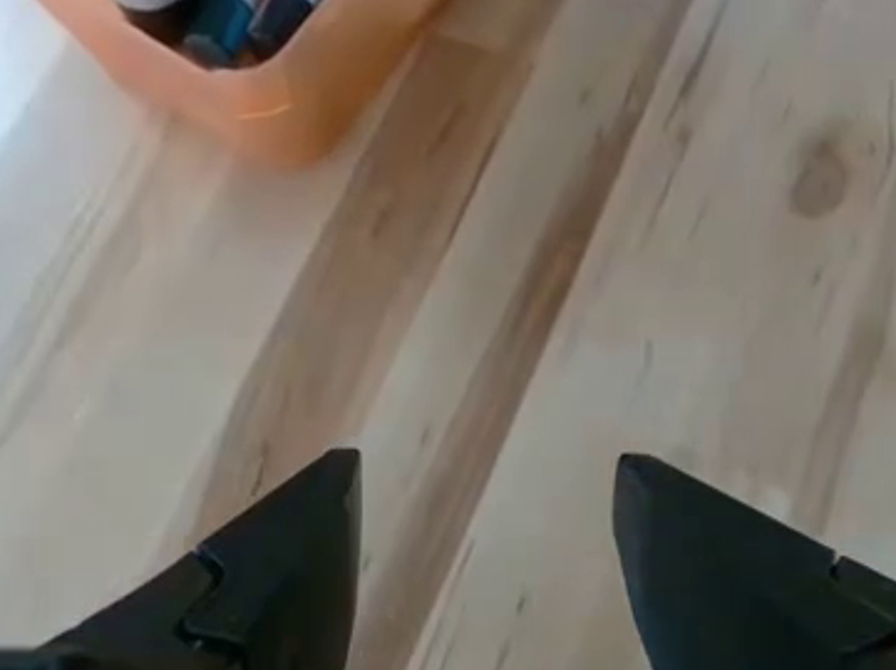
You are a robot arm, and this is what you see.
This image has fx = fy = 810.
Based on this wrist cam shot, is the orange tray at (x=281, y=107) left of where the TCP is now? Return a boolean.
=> True
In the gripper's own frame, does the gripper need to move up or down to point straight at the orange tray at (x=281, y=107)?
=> Up
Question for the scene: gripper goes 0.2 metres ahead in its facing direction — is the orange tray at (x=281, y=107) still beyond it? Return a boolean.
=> False
